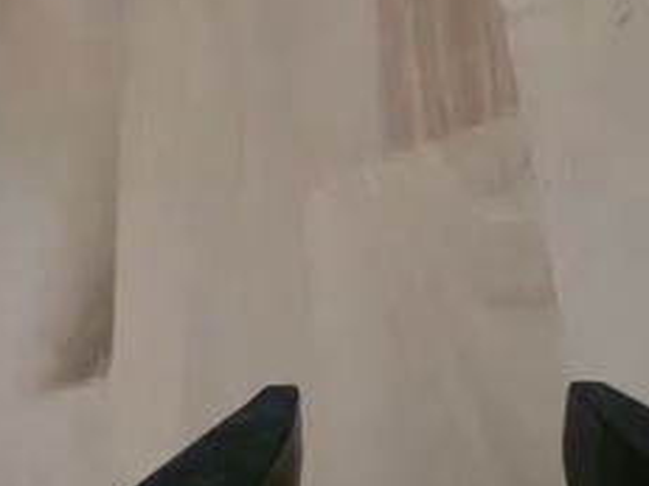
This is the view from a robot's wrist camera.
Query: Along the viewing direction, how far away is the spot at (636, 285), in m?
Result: 0.145 metres
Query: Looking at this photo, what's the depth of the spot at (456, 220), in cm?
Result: 16.5 centimetres
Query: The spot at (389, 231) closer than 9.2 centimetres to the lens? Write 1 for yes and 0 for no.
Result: 0
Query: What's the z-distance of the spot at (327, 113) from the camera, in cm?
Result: 18.8 centimetres
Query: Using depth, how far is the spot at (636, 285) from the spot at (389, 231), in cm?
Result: 4.6 centimetres
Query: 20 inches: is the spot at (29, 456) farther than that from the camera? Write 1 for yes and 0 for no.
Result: 0
